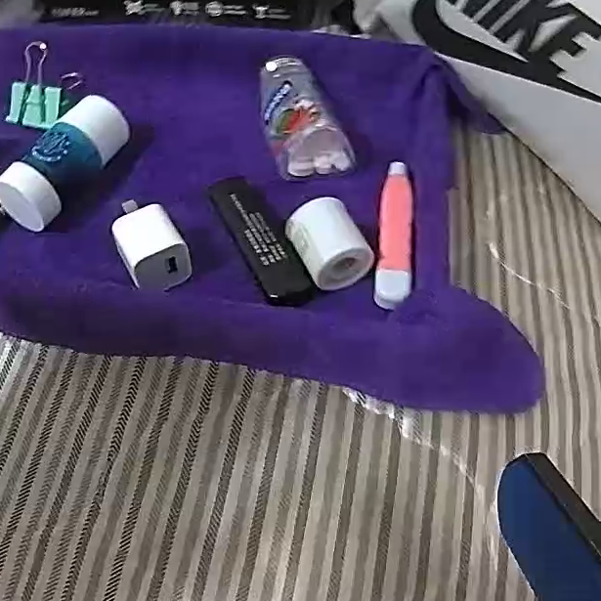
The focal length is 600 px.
A gripper closing on the white roll at (321, 228) needs an opening of about 1 inch.
Taking depth into account, the purple towel at (185, 86) and the white roll at (321, 228) are 6 inches apart.
Between the purple towel at (185, 86) and the white roll at (321, 228), the one that comes first in depth is the white roll.
Relative to the camera, the white charger sits at a depth of 10 inches.
